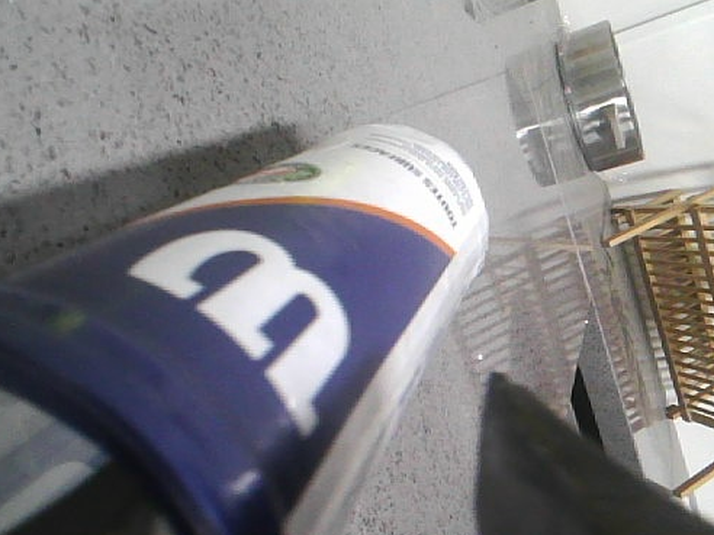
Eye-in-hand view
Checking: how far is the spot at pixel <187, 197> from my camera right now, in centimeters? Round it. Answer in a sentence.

The spot at pixel <187, 197> appears at a camera distance of 21 cm.

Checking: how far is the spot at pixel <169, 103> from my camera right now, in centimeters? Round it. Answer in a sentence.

The spot at pixel <169, 103> appears at a camera distance of 21 cm.

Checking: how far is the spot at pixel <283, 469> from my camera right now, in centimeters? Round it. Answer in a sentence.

The spot at pixel <283, 469> appears at a camera distance of 9 cm.

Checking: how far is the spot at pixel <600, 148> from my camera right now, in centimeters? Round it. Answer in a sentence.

The spot at pixel <600, 148> appears at a camera distance of 107 cm.

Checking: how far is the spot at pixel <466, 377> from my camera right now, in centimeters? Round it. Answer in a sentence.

The spot at pixel <466, 377> appears at a camera distance of 39 cm.

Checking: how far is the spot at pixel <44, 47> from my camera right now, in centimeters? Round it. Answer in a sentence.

The spot at pixel <44, 47> appears at a camera distance of 17 cm.

